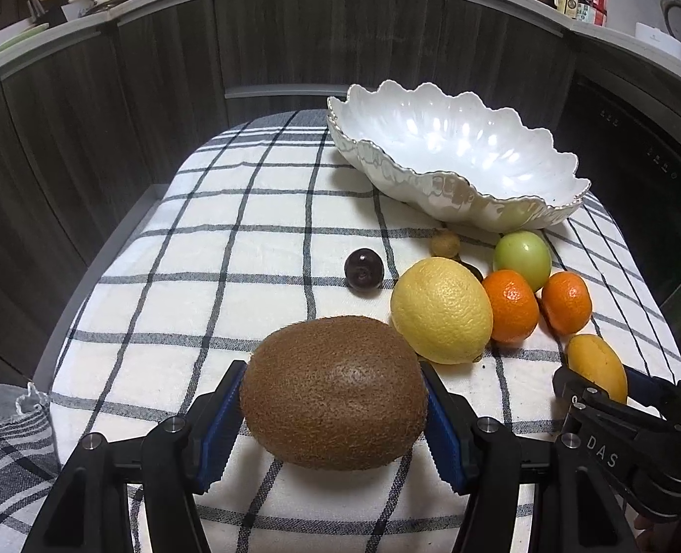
Question: Is the checked cloth @ (x=215, y=258) nearer than 6.5 inches to the camera or not? (Y/N)
Answer: N

Question: In the actual world, the dark plum @ (x=363, y=270) is how far from the checked cloth @ (x=215, y=258)? I need it in inches.
Answer: 4.4

Question: Give the 3D distance separating the brown kiwi @ (x=334, y=396) and the point at (x=509, y=279). I need it in inches.
Answer: 5.6

Question: Can you tell how far the brown kiwi @ (x=334, y=396) is from the camera? I need it in inches.
Answer: 3.0

Question: Which one is deeper in the image, the dark plum @ (x=363, y=270) or the point at (x=264, y=459)?
Answer: dark plum @ (x=363, y=270)

